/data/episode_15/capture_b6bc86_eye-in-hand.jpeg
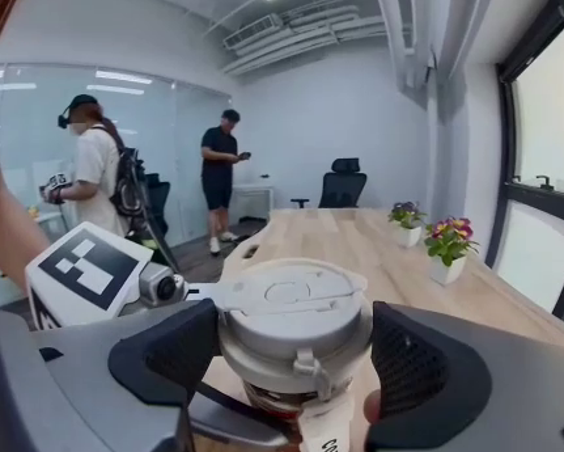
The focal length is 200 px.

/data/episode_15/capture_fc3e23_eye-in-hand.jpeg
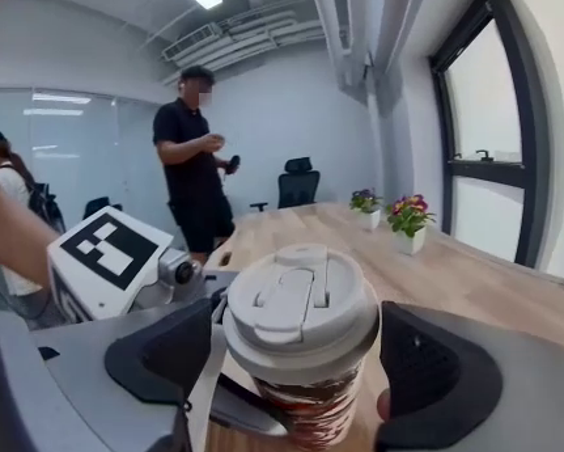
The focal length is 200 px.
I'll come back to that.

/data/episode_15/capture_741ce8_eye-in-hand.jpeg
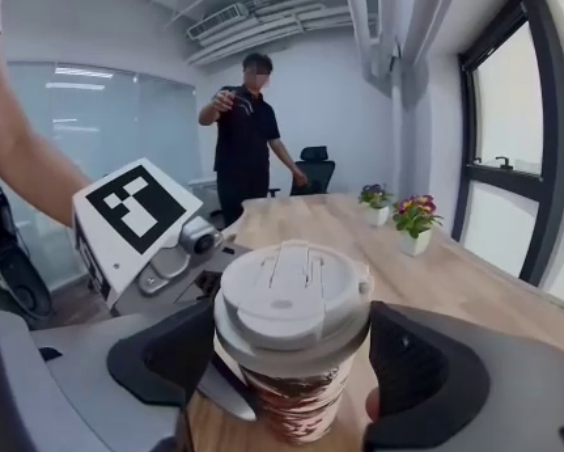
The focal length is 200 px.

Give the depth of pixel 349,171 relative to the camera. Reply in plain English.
Maybe 2.53 meters.
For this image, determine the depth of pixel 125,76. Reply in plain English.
1.81 meters.
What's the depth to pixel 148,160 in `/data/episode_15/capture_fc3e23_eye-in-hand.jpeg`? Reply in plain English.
Estimated at 2.63 meters.
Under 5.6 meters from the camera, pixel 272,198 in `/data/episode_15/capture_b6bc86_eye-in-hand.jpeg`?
yes
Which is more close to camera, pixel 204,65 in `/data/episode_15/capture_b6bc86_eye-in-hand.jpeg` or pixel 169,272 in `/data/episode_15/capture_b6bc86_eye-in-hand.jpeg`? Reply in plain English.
Pixel 169,272 in `/data/episode_15/capture_b6bc86_eye-in-hand.jpeg` is in front.
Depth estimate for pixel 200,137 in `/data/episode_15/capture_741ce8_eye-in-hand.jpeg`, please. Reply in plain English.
About 3.26 meters.
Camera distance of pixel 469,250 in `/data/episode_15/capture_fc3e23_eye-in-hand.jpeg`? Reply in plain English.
It's roughly 0.40 meters from the lens.
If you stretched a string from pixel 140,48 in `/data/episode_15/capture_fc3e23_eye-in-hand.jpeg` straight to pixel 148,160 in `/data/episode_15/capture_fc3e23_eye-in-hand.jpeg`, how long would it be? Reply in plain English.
About 1.71 meters apart.
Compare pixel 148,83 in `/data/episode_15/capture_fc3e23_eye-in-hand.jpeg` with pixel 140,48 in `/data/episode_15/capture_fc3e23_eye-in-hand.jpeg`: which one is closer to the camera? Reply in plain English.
That's pixel 140,48 in `/data/episode_15/capture_fc3e23_eye-in-hand.jpeg`.
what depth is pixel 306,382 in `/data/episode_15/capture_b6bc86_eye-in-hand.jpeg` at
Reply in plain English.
Close to 0.07 meters.
